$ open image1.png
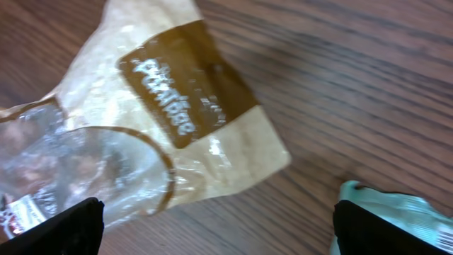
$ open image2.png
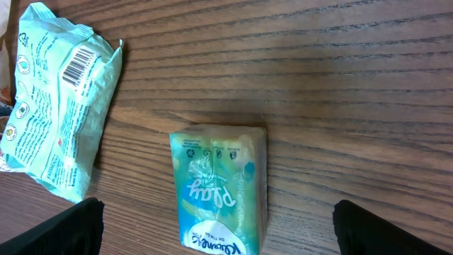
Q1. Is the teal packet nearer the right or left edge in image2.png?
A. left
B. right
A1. A. left

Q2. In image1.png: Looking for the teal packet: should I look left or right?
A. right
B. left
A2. A. right

